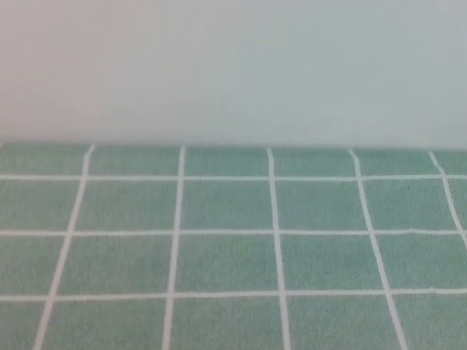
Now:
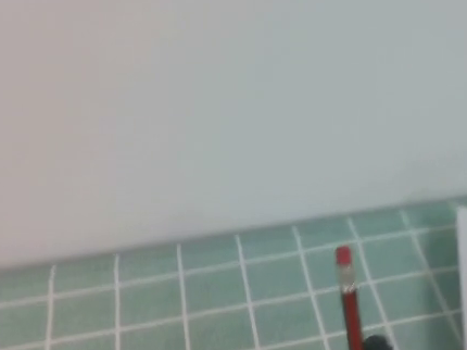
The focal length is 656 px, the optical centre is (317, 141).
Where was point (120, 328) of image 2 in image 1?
[73, 232]
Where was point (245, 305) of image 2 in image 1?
[270, 232]
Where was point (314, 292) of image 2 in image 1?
[374, 231]
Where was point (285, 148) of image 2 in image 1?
[361, 14]
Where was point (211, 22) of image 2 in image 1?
out of view
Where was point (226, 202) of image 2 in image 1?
[261, 91]
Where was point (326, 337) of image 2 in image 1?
[390, 293]
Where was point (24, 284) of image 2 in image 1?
out of view
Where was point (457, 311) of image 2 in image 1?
out of view
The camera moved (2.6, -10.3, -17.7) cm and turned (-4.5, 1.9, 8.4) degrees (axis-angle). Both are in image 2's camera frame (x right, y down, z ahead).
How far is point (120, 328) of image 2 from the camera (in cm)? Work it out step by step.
In image 1: (73, 232)
Lens distortion: small
Without the rotation = (73, 232) rotated by (4.5, -1.9, -8.4) degrees = (63, 217)
Shift in y = 217 - 328 = -111 px
Pixels from centre = 217 - 141 = 76 px
Depth = (focal length × move down - pixels from centre × move ahead) / shift = (656 × (-10.3) - 76 × (-17.7)) / (-111) = (-6756.8 - (-1345.2)) / (-111) = -5411.6 / (-111) = 48.8 cm
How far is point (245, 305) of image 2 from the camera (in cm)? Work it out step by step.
In image 1: (270, 232)
Lens distortion: small
Without the rotation = (270, 232) rotated by (4.5, -1.9, -8.4) degrees = (259, 188)
Shift in y = 188 - 305 = -117 px
Pixels from centre = 188 - 141 = 47 px
Depth = (focal length × move down - pixels from centre × move ahead) / shift = (656 × (-10.3) - 47 × (-17.7)) / (-117) = (-6756.8 - (-831.9)) / (-117) = -5924.9 / (-117) = 50.6 cm
